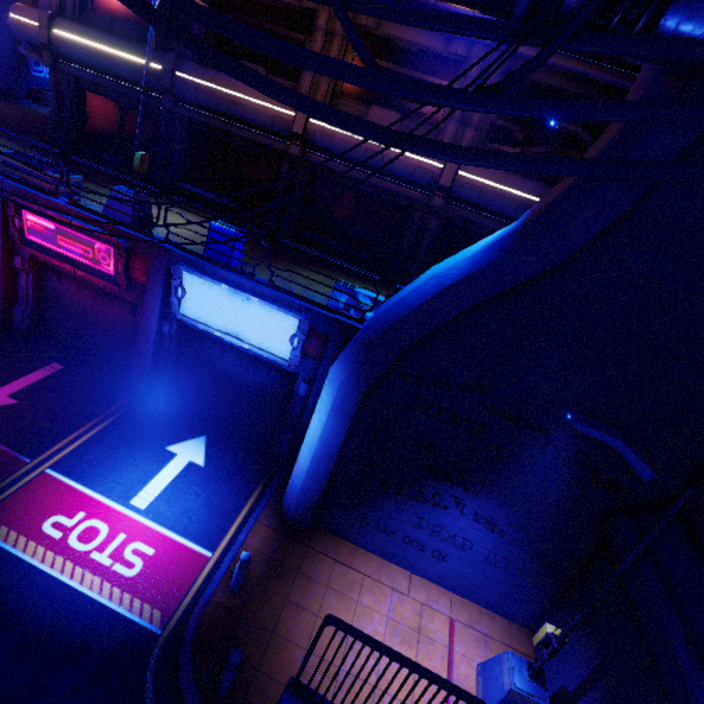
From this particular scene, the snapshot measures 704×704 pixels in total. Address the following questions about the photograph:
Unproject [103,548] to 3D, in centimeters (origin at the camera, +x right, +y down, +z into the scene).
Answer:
(-508, 398, 915)

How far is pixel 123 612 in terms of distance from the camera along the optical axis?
8306 millimetres

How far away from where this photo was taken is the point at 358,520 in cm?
1083

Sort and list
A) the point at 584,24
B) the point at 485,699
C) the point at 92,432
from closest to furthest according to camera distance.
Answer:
the point at 584,24
the point at 485,699
the point at 92,432

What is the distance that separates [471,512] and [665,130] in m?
7.74

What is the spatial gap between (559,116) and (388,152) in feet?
35.0

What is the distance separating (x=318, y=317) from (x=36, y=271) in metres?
9.42

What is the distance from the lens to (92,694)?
283 inches

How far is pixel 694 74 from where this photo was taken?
4.58m

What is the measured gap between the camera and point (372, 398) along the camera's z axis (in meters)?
9.48

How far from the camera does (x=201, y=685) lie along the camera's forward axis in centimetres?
766

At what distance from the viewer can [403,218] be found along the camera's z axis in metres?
15.6

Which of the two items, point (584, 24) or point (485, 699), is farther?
point (485, 699)

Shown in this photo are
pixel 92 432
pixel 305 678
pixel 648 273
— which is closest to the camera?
pixel 648 273

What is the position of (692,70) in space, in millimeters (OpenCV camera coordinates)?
(3498, -2914, 4588)

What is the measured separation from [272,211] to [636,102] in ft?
45.4

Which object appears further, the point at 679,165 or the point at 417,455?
the point at 417,455

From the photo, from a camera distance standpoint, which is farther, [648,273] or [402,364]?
[402,364]

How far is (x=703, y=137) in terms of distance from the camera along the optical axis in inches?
257

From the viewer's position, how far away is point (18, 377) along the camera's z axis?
1228 centimetres

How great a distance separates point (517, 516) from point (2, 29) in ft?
108

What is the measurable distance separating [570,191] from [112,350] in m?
13.3

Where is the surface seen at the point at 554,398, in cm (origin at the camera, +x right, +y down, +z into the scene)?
(375, 83, 856)
